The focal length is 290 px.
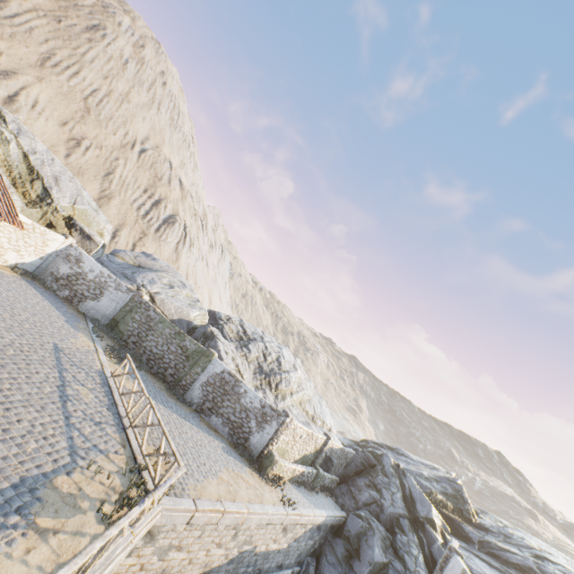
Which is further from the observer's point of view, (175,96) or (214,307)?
(175,96)

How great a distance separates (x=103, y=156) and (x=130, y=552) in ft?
163

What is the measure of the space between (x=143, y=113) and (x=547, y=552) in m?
82.3

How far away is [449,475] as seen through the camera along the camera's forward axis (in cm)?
2634

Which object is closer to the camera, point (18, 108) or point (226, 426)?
point (226, 426)

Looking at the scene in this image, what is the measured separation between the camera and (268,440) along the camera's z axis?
16.3 m

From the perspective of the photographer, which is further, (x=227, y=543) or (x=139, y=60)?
(x=139, y=60)

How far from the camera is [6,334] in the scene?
34.8ft

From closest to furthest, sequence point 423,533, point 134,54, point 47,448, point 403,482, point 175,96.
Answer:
point 47,448 < point 423,533 < point 403,482 < point 134,54 < point 175,96

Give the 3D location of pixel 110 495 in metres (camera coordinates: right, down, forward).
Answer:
(-4.61, 5.46, 7.51)

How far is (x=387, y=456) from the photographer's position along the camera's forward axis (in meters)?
22.3

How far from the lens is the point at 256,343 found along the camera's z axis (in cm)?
2720

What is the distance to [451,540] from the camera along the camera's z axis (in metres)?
18.9

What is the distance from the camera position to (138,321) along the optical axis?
18.5 metres

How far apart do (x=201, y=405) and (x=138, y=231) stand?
1323 inches

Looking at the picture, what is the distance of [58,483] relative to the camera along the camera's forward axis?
22.3 feet

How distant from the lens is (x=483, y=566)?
18.9 meters

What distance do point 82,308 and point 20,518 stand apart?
15545mm

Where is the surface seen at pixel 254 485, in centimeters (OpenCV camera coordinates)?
(-156, 945, 1366)

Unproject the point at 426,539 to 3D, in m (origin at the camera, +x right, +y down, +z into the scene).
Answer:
(8.60, 15.57, 17.70)

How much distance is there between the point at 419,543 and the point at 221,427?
46.4 ft

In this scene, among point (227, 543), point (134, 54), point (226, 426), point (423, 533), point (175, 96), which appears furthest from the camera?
point (175, 96)

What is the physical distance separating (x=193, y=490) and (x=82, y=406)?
4848 mm
